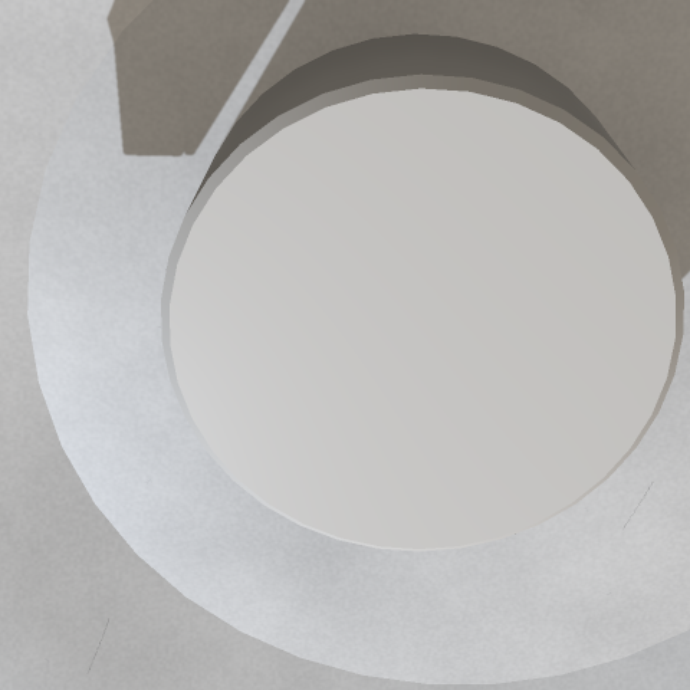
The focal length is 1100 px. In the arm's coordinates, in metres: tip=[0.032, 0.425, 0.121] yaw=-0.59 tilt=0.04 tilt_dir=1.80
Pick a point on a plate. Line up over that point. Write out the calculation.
Plate: at (65, 462)
Going straight down, the gripper lands at: (358, 514)
Error right in the image ≈ -0.047 m
Error up in the image ≈ -0.010 m (as if seen from straight overhead; perspective puts the point's pixel above the landing spot)
Image right, in the arm's axes = (cos(yaw), sin(yaw)) = (cos(-0.59), sin(-0.59)) = (0.831, -0.556)
Image up, in the arm's axes = (-sin(yaw), cos(yaw)) = (0.556, 0.831)
Move = error right · image right + error up · image up = -0.047 · (0.831, -0.556) + (-0.010) · (0.556, 0.831) = (-0.045, 0.018) m
Target = tip + move = (0.032, 0.425) + (-0.045, 0.018) = (-0.013, 0.443) m
Length of the move = √((-0.045)² + 0.018²) = 0.048 m
Lined up already (within 0.02 m)? 0.048 ≥ 0.02, so no
